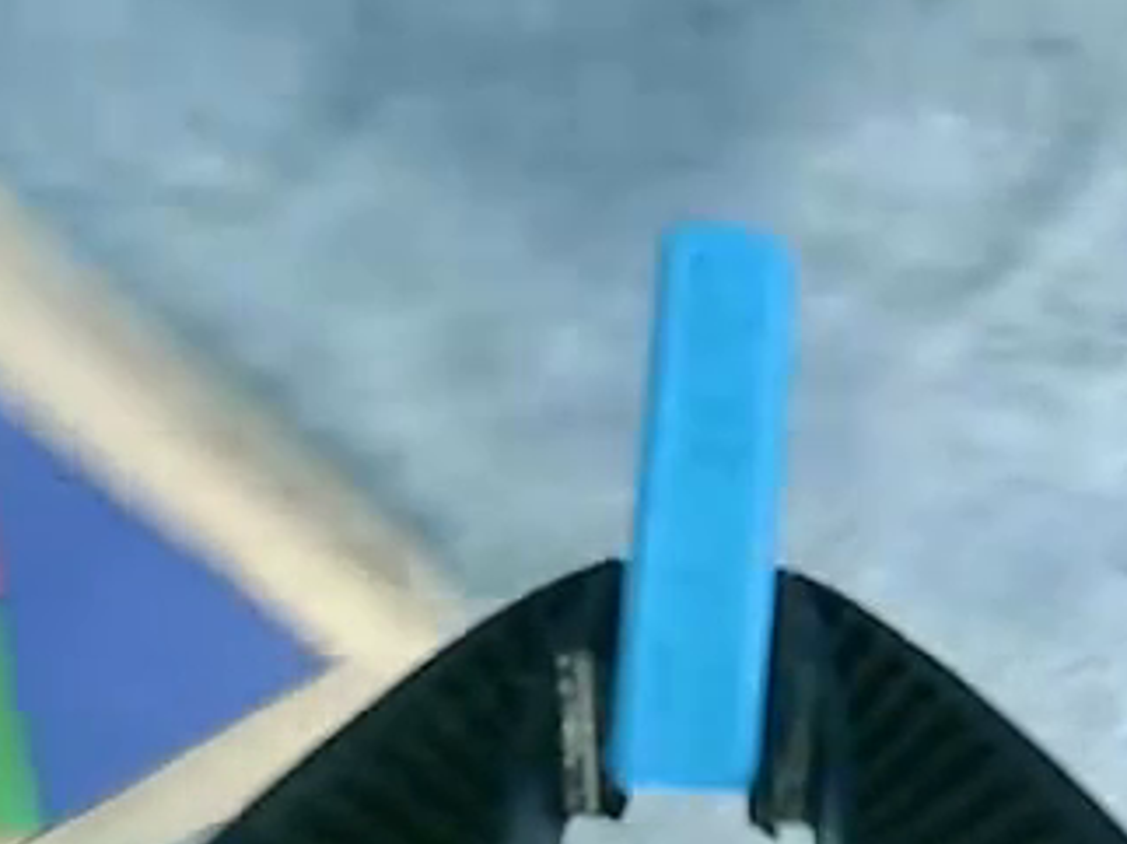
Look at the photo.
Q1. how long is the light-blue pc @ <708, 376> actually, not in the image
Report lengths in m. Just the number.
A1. 0.038

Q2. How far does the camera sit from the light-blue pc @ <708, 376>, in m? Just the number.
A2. 0.105

